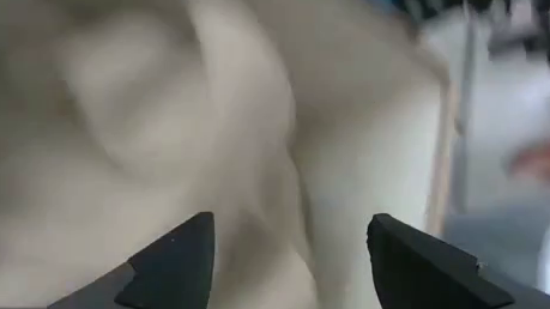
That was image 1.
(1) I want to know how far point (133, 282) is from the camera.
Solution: 6.4 cm
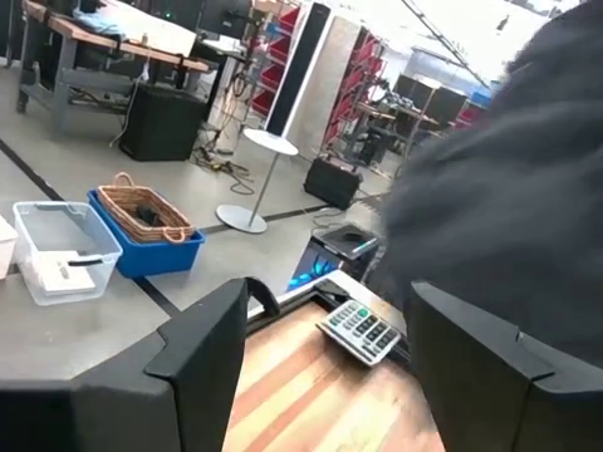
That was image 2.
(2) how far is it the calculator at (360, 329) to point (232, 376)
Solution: 67.8 cm
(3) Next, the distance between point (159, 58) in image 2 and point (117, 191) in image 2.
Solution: 148.4 cm
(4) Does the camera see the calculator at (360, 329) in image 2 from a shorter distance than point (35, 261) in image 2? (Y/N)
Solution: Y
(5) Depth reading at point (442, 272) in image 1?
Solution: 7.1 cm
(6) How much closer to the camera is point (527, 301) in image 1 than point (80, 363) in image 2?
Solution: 141.8 cm
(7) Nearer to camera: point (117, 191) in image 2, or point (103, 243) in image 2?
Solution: point (103, 243) in image 2
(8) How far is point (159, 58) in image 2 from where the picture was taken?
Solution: 316.2 cm
